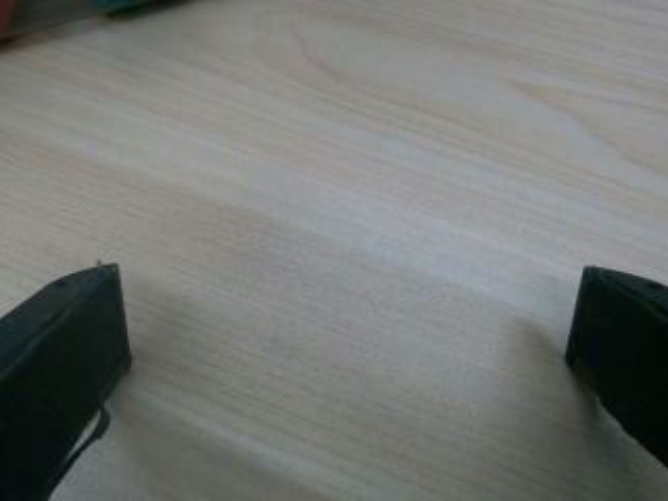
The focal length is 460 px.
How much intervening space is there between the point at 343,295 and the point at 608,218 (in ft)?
0.23

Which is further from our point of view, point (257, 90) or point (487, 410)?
point (257, 90)

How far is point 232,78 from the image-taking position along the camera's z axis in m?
0.13

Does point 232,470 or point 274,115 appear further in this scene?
point 274,115

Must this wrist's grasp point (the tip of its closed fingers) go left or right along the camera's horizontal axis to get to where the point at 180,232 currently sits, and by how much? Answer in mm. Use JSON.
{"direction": "left", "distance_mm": 39}

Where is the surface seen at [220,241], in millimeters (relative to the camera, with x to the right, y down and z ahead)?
(-28, -2, 109)

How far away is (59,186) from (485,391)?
0.374 ft

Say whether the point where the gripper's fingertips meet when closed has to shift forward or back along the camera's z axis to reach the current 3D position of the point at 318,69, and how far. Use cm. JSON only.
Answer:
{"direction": "forward", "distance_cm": 2.4}

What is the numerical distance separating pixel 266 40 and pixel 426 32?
0.05 metres

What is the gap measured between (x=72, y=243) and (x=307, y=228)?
5.8 centimetres

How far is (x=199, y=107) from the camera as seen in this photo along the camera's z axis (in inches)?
5.03

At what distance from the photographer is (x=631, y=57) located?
0.14m

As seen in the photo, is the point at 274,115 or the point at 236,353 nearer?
the point at 236,353

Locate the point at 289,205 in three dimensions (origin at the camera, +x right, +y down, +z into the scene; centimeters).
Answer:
(-1.1, -1.1, 11.4)

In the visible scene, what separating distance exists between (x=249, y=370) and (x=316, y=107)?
0.08 metres

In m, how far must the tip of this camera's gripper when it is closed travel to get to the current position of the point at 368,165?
0.03

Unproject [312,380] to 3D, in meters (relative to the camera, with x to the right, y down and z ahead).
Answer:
(-0.005, 0.027, 0.095)

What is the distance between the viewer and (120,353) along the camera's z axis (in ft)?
0.28

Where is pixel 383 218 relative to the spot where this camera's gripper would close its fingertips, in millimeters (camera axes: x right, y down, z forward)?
(10, -15, 1)

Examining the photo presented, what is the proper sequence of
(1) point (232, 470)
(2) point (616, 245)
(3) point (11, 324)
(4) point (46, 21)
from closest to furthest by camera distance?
1. (3) point (11, 324)
2. (1) point (232, 470)
3. (2) point (616, 245)
4. (4) point (46, 21)

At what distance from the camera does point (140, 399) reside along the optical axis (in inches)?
3.59

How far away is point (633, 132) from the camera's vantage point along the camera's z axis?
13.1 centimetres

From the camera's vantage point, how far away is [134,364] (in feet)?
0.31

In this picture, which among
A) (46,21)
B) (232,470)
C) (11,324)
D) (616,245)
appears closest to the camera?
(11,324)

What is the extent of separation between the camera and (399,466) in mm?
89

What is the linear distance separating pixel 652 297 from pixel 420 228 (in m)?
0.05

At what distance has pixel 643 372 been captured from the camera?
0.238 ft
